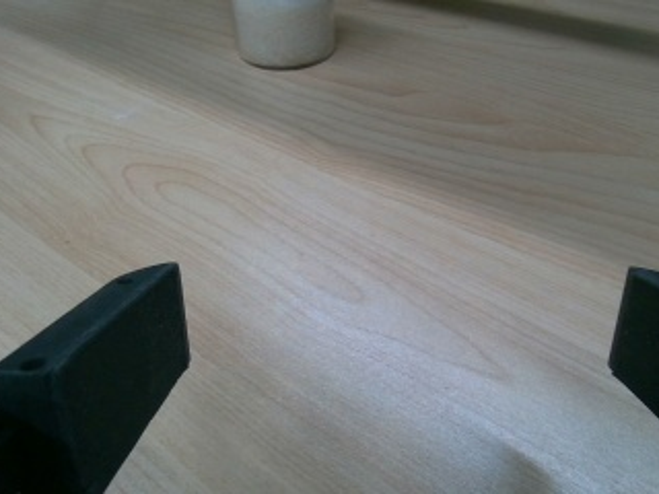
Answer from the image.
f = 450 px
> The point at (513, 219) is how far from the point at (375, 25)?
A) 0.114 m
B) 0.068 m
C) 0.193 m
C
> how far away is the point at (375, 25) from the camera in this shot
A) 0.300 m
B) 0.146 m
A
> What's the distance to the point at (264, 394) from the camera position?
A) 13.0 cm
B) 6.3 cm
A
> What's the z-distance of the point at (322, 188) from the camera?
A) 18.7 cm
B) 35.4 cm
A
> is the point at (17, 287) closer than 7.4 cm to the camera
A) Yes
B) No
B
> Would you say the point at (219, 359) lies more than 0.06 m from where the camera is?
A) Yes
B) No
A
